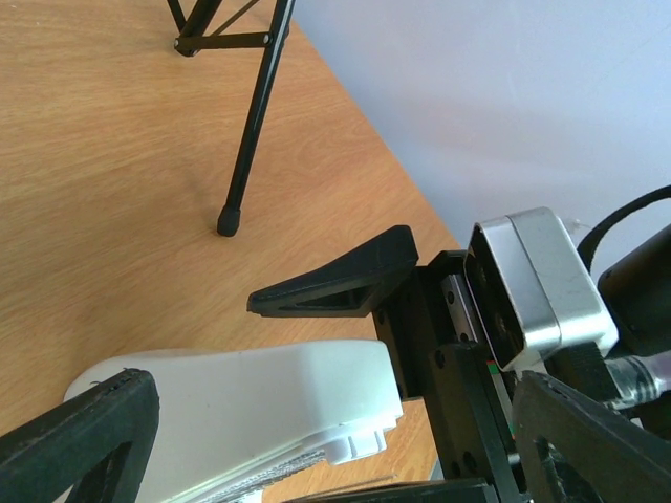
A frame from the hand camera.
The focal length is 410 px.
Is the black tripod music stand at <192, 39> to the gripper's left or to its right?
left

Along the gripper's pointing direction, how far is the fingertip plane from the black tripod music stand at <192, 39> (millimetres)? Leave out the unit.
364

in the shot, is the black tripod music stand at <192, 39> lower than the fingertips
no

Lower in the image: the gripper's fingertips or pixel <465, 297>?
the gripper's fingertips

